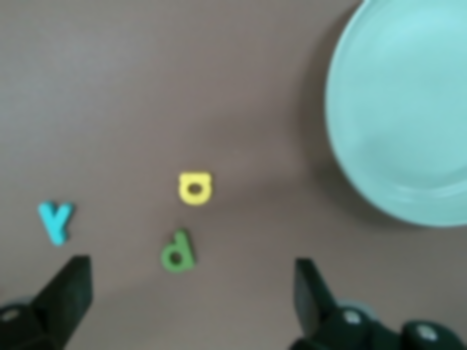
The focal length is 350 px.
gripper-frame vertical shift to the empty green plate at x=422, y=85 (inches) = up 3.5
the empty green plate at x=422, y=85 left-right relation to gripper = right
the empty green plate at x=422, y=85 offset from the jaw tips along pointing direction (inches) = 4.5
